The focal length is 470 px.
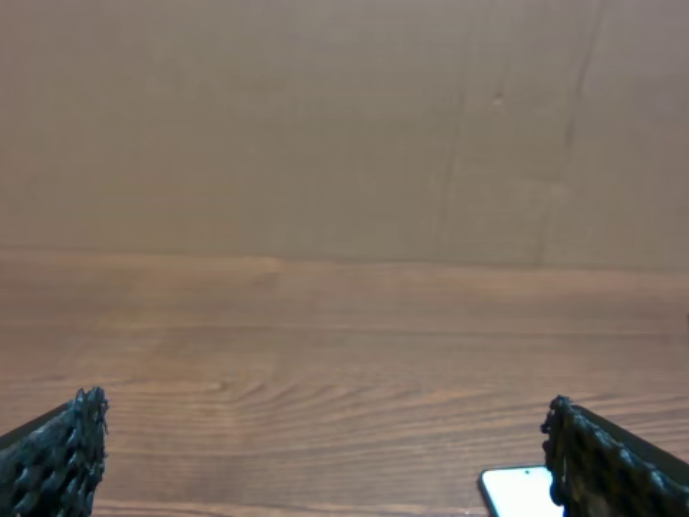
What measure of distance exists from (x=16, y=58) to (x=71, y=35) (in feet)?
0.247

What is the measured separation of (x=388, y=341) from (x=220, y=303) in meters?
0.202

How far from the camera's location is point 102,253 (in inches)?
25.31

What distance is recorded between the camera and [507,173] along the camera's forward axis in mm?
615

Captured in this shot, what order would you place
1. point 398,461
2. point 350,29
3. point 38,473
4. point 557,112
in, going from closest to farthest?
point 38,473
point 398,461
point 350,29
point 557,112

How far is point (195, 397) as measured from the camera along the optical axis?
41.3 cm

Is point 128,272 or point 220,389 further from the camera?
point 128,272

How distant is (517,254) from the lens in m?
0.666

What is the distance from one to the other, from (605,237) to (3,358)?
74.1 centimetres

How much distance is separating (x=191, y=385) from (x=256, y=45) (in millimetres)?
385

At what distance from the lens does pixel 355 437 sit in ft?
1.258

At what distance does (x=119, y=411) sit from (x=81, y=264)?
297 mm

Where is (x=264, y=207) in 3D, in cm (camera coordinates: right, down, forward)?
(-10.8, -6.8, 62.7)

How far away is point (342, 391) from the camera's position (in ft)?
1.412

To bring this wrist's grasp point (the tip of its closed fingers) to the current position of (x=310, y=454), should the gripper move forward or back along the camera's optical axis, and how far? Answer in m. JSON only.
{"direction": "forward", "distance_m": 0.270}

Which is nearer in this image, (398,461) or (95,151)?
(398,461)

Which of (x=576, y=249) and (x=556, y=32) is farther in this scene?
(x=576, y=249)

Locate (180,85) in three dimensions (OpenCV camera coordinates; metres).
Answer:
(-0.199, -0.209, 0.557)

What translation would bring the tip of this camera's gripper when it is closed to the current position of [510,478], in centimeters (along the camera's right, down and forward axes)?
(12.6, 12.9, 25.1)

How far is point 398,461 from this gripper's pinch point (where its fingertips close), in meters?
0.300

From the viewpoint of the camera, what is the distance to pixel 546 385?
1.481ft

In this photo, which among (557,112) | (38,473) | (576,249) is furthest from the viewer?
(576,249)

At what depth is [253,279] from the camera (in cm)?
60.1

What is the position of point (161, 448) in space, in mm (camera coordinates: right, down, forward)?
(-144, 150, 362)

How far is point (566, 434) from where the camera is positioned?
0.094 m

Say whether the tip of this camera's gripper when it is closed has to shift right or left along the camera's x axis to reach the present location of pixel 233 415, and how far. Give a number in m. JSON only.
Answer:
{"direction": "left", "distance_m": 0.092}

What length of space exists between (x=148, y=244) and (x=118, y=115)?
17.6 cm
